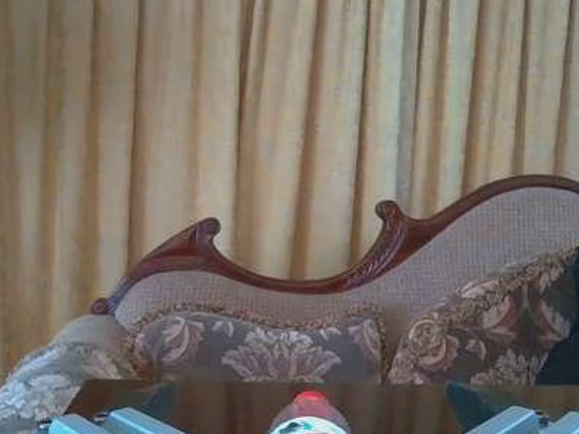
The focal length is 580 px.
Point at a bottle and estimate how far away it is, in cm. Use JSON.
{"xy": [311, 420], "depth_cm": 39.0}
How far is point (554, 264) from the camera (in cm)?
160.7
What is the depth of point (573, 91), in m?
2.384
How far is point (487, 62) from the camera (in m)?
2.343
